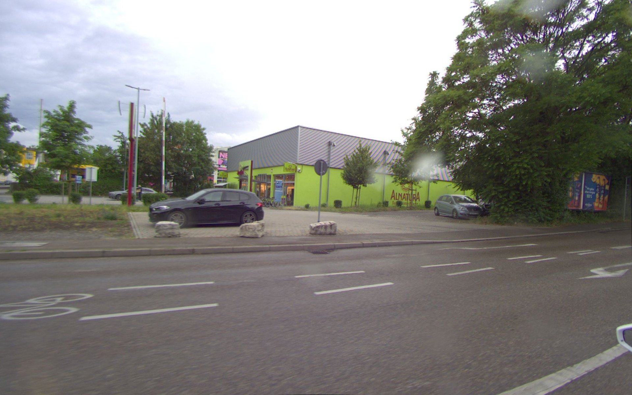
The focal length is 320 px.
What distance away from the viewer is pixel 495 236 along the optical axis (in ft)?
42.9

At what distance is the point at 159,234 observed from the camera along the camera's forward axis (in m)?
9.83

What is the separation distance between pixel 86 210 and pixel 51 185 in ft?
129

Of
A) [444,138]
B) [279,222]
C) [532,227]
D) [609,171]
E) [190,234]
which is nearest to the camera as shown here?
[190,234]

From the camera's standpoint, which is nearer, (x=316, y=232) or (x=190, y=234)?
(x=190, y=234)

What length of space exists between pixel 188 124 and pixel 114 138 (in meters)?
10.4

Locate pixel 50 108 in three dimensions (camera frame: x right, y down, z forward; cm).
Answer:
(-1654, -545, 2002)

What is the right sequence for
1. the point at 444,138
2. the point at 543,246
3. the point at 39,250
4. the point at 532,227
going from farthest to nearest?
the point at 444,138 → the point at 532,227 → the point at 543,246 → the point at 39,250

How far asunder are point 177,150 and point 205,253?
4531cm

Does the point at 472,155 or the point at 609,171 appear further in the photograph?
the point at 609,171

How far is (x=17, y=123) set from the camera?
38.5 meters

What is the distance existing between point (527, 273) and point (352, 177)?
2084cm

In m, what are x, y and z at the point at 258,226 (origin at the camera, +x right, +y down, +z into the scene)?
(-1.98, 0.86, 10.80)

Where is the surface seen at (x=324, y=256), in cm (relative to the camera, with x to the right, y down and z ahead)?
(15, 133, 793)

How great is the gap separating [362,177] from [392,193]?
35.2 feet

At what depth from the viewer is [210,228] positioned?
11.2 metres

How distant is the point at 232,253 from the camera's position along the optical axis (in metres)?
8.43

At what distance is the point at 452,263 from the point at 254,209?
8137 millimetres

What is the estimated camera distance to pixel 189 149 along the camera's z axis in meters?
50.5

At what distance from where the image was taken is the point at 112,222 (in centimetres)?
1158

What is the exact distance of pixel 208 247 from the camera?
28.0 ft

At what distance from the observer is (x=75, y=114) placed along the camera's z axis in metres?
20.4

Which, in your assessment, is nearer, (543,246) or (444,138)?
(543,246)
